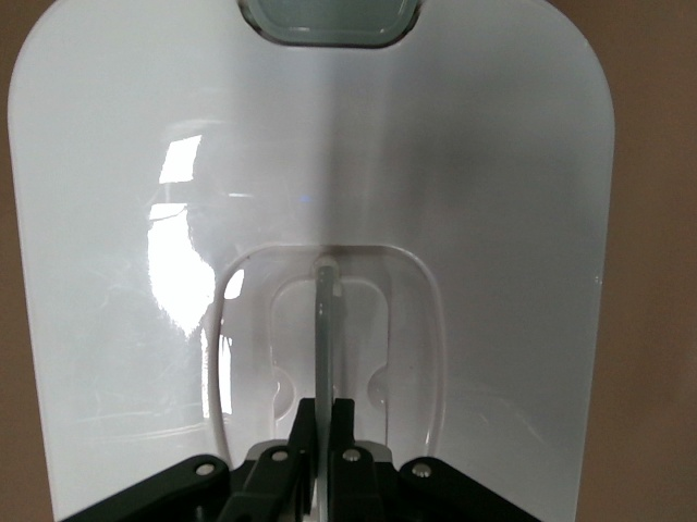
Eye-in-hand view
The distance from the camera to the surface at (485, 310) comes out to 20.8 centimeters.
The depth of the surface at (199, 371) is 20.4 centimeters.
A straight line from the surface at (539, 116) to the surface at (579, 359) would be 12.4 centimeters long.
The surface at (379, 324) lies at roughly 20.6 centimeters from the camera.
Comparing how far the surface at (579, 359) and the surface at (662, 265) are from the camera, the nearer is the surface at (579, 359).
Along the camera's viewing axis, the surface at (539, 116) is 19.2 centimeters out.
